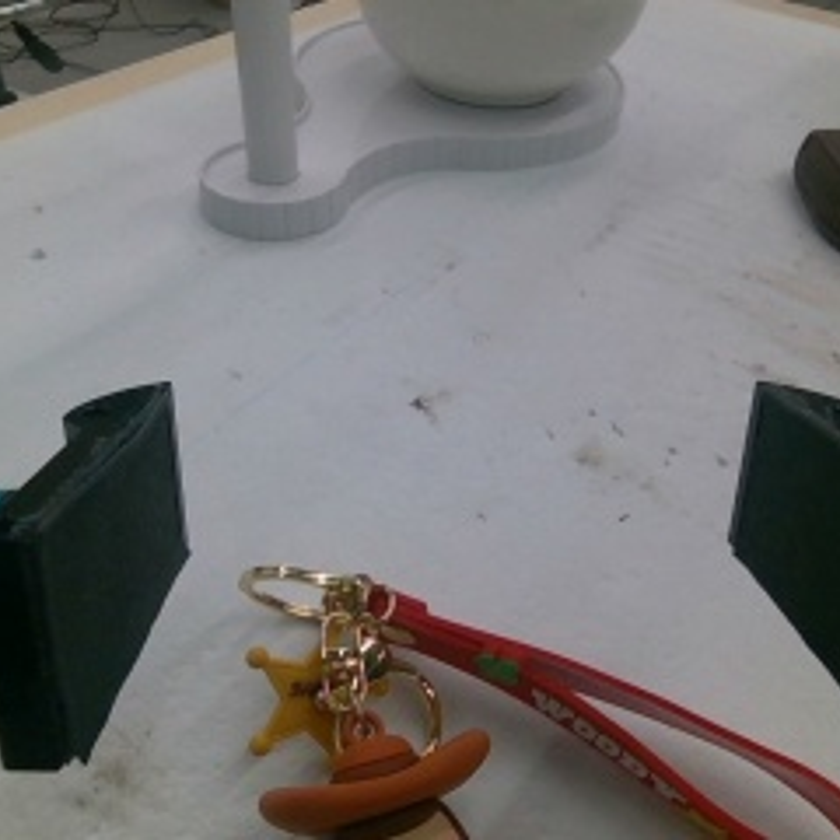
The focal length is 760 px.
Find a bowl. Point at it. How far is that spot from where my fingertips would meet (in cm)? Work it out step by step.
Where the fingertips would meet: pixel (457, 470), depth ≈ 11.4 cm
Bowl: pixel (491, 50), depth ≈ 31.6 cm
Ahead = object depth − fingertip depth = 31.6 − 11.4 = 20.2 cm
Right of the fingertips ≈ 3.2 cm
Down from the fingertips ≈ -16.2 cm
Straight-line distance = √(ahead² + right² + down²) = √(20.2² + 3.2² + (-16.2)²) = 26.1 cm
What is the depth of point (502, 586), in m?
0.18
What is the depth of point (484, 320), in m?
0.26
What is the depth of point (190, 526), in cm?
19.2
